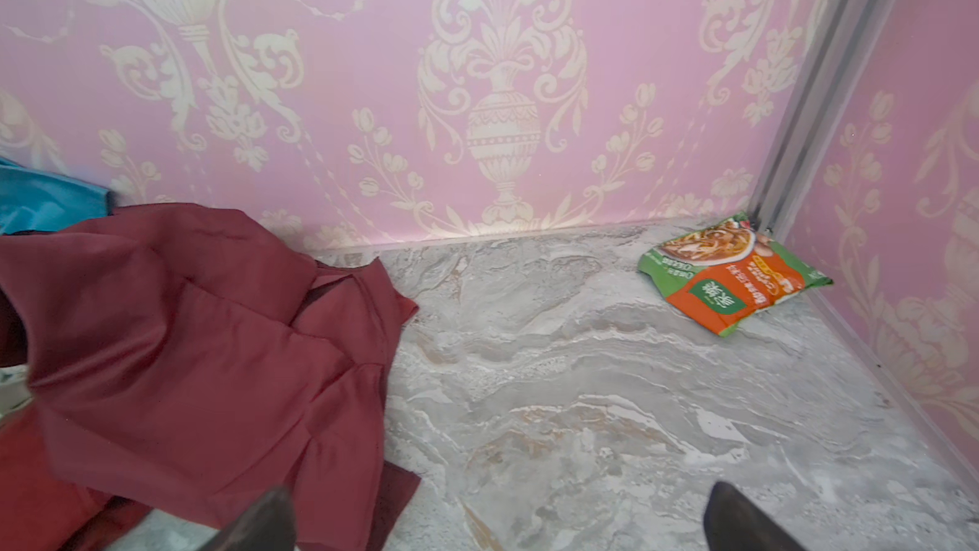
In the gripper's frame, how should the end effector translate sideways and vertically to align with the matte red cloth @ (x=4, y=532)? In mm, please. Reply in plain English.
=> The in-plane displacement from the gripper axis to the matte red cloth @ (x=4, y=532) amounts to 276 mm left and 144 mm down.
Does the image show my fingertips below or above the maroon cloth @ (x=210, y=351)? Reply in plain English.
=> In the image, the fingertips are below the maroon cloth @ (x=210, y=351).
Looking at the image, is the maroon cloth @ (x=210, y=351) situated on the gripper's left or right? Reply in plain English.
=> I'm going with left.
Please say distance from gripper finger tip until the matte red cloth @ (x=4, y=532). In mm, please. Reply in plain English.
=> Around 324 mm to the matte red cloth @ (x=4, y=532).
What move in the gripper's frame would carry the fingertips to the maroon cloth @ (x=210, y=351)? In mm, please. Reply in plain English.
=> Measured from the fingertips in the tool frame, the maroon cloth @ (x=210, y=351) lies 210 mm left, 104 mm down and 192 mm forward.
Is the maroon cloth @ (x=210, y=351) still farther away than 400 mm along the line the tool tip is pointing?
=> No
